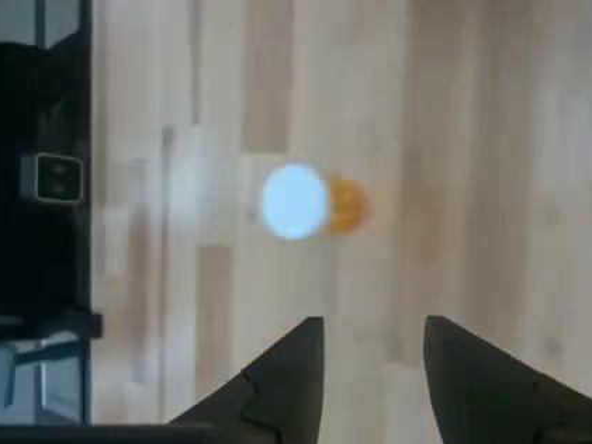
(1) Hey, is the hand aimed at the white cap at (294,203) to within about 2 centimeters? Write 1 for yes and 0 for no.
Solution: 0
